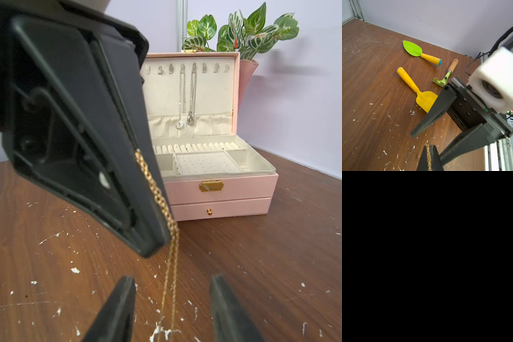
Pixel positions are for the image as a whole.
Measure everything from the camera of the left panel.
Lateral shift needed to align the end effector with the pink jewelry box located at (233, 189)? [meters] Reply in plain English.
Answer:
Seen from the wrist camera, the pink jewelry box located at (233, 189) is offset from the fingertips by 0.115 m to the right.
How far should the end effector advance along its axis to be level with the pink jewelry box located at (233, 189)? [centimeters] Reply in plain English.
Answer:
The approach-axis offset between the TCP and the pink jewelry box located at (233, 189) is 21.0 cm.
